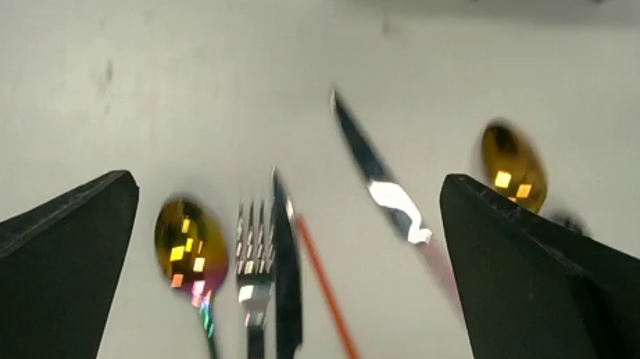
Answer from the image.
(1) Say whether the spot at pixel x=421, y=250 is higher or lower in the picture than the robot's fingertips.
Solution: lower
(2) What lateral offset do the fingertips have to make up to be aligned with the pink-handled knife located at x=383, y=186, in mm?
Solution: right by 55
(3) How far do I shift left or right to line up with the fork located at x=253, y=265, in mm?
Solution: left by 30
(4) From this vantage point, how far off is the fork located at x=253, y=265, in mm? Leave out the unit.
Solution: 343
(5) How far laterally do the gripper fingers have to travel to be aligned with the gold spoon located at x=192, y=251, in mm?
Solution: left by 62
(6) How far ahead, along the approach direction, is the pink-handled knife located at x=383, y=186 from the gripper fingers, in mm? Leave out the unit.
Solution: 116
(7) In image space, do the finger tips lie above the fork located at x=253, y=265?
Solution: yes
